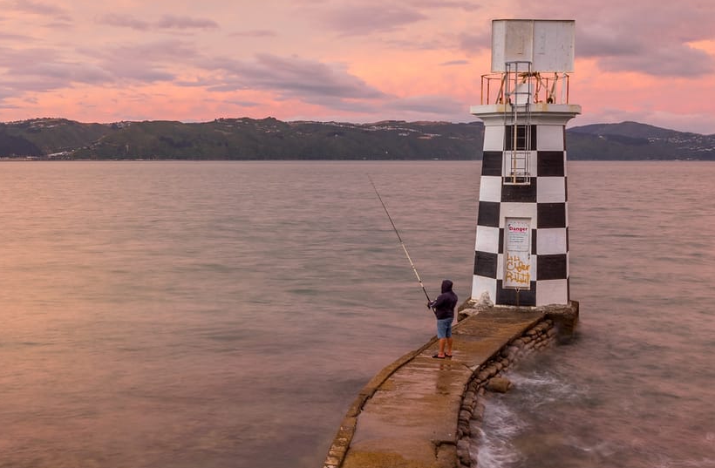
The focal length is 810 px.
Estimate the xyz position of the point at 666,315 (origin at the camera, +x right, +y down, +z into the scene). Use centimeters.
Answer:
(885, 241, 2470)

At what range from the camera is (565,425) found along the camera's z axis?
1361 centimetres

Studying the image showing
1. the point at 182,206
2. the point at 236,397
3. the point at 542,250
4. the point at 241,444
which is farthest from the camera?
the point at 182,206

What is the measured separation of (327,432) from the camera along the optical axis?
1314 centimetres

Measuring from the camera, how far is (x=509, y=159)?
56.4 feet

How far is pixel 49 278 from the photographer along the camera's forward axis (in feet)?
98.2

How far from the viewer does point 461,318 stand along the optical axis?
17848 millimetres

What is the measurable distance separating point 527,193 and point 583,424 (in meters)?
5.27

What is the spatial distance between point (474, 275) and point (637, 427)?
5851 mm

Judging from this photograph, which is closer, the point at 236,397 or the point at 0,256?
the point at 236,397

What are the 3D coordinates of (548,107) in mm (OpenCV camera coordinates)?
(3758, -2522, 16901)

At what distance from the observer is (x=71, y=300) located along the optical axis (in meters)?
25.4

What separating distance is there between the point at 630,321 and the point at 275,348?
1045 centimetres

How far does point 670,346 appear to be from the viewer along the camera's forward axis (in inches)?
809

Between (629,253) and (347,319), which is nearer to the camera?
(347,319)

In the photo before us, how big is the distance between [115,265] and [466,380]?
79.4 ft

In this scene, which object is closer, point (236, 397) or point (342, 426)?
point (342, 426)

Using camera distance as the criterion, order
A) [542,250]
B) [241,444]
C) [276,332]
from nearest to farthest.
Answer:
[241,444] < [542,250] < [276,332]

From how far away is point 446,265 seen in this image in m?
35.1

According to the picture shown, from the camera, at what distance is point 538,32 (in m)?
17.8

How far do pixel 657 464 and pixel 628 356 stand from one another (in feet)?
23.8

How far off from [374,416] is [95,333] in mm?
11968

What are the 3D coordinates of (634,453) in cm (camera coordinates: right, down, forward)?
(408, 330, 1260)
